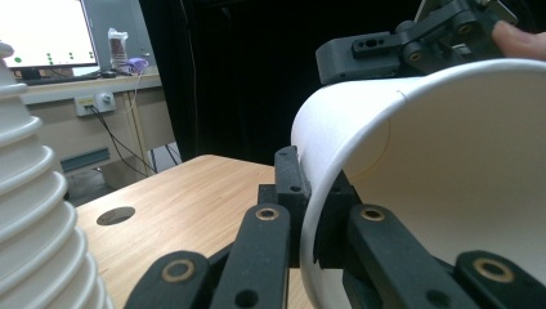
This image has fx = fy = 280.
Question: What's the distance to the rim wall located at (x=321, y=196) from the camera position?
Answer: 7.6 cm

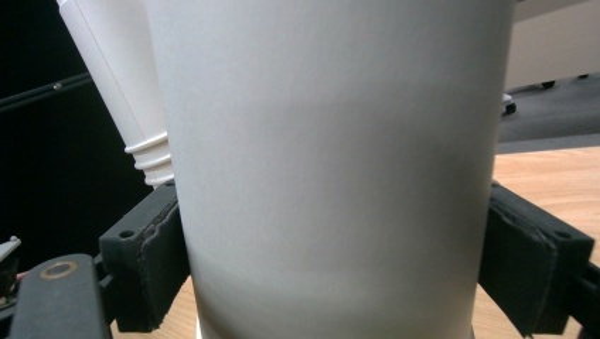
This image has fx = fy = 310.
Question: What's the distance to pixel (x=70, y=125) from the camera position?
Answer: 119.3 cm

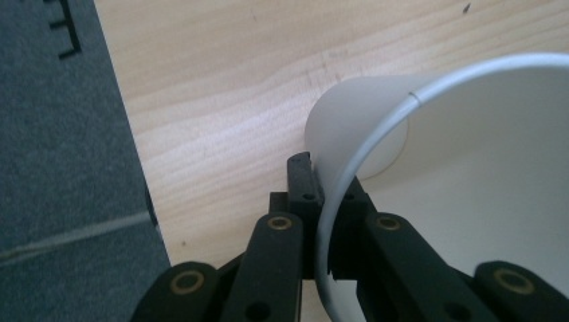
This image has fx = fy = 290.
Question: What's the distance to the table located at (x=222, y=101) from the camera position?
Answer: 20.0 cm

